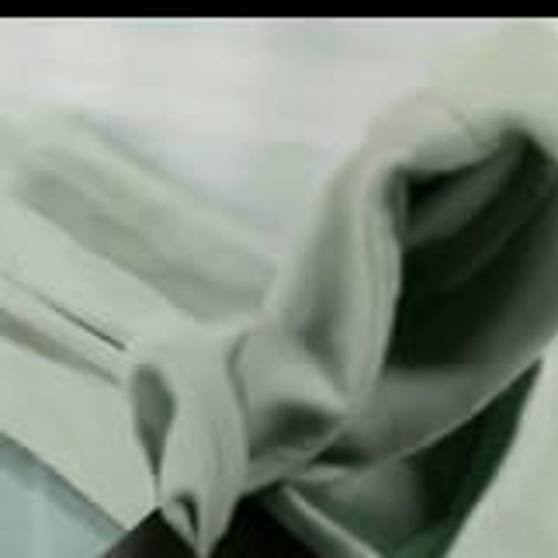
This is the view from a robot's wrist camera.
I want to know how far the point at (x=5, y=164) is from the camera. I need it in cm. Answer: about 42.4 cm
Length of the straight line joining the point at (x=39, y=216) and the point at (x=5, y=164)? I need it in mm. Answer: about 41 mm
